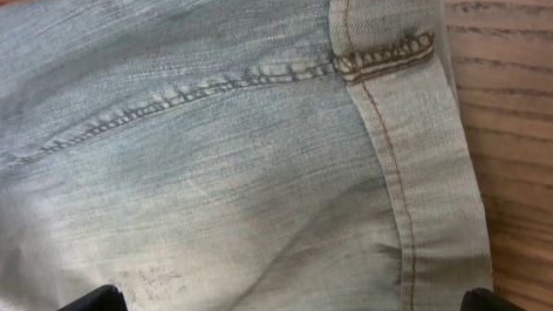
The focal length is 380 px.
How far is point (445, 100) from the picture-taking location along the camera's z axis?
0.474 feet

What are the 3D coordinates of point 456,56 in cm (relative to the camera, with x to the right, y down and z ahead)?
(7.1, -3.9, 14.7)

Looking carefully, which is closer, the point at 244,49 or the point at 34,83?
the point at 244,49

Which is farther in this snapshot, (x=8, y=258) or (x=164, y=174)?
(x=8, y=258)

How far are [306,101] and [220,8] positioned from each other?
5.5 centimetres

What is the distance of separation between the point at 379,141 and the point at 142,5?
0.122m

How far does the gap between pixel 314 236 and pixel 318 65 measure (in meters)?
0.076

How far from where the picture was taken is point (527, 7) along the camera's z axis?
13.6 centimetres

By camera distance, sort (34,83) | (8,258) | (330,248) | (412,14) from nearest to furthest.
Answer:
(412,14) → (330,248) → (34,83) → (8,258)

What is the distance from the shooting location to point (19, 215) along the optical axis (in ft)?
0.754

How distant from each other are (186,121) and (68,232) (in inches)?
4.12

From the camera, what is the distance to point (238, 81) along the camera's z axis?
0.167 m

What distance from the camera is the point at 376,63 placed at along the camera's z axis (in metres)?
0.149

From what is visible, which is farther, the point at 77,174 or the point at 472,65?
the point at 77,174

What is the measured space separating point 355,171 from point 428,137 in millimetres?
32

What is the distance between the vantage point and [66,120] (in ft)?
0.649

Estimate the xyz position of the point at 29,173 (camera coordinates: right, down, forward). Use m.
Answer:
(-0.139, 0.010, 0.219)

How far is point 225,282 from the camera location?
0.189 metres

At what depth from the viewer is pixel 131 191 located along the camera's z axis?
197mm

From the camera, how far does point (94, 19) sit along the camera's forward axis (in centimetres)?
18.5

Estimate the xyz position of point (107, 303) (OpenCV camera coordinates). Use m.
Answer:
(-0.039, 0.034, 0.087)

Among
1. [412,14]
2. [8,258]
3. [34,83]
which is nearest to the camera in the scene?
[412,14]

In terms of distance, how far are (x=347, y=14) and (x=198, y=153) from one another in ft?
0.293
